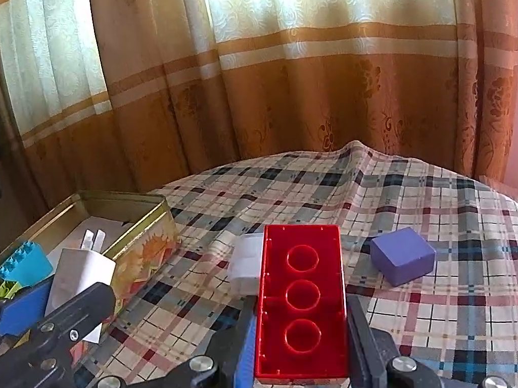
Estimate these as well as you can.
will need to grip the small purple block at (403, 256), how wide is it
~4.5 centimeters
